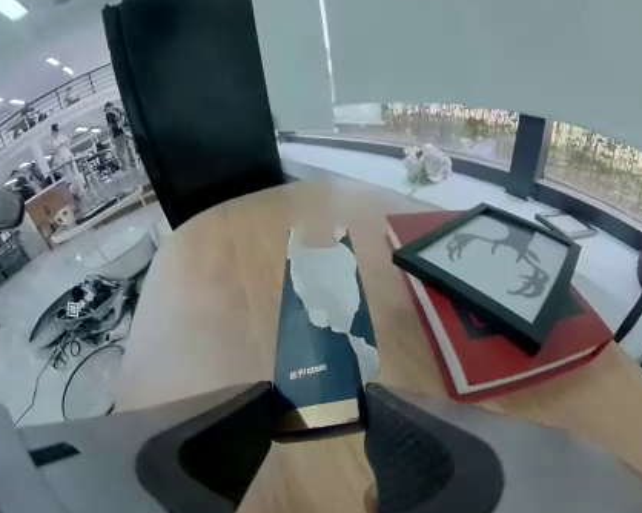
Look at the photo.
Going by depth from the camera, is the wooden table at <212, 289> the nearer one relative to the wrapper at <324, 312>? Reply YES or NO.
NO
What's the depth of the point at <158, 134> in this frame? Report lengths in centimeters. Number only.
51.6
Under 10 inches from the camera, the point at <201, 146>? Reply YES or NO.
NO
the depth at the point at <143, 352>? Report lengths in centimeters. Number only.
21.5
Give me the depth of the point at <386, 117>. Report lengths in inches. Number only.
36.7
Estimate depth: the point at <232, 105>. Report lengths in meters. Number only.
0.577
